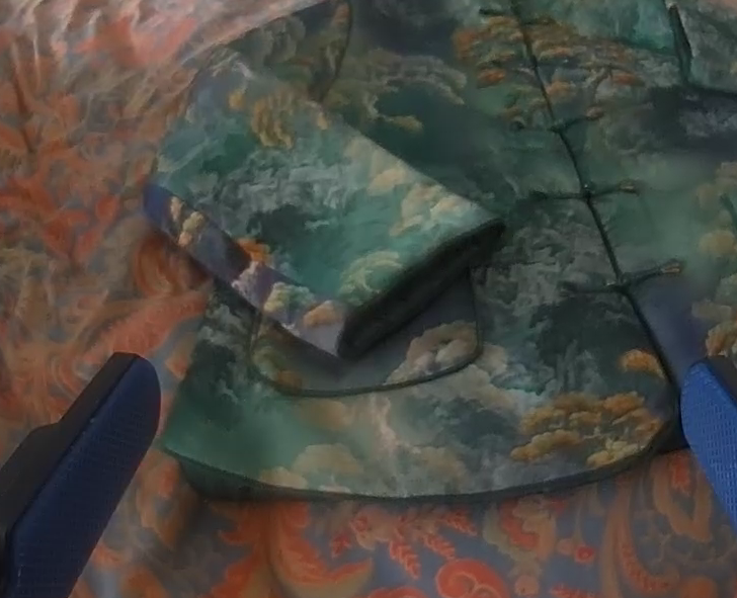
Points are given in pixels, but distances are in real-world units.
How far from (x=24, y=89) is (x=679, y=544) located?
0.789 metres

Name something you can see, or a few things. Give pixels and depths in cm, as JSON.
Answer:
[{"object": "green brocade jacket", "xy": [585, 222], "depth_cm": 43.2}]

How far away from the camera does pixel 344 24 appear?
60.5 cm

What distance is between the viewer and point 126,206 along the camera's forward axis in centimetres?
51.4

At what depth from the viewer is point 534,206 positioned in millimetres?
445

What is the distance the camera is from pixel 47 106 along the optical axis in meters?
0.645

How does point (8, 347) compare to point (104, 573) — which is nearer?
point (104, 573)

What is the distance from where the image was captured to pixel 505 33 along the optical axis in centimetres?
60.2

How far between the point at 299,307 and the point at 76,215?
277mm

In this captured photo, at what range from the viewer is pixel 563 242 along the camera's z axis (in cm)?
41.5

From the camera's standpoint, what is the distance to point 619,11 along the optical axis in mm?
624

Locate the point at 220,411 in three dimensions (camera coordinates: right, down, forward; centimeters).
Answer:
(-8.5, 6.6, 35.2)

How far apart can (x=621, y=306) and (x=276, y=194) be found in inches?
9.95

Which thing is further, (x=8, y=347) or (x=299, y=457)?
(x=8, y=347)

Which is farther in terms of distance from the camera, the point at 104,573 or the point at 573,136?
the point at 573,136

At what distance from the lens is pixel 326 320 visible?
0.366 m

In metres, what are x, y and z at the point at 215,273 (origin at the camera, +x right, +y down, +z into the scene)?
(-0.115, -0.017, 0.461)

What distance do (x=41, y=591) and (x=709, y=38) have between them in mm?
670
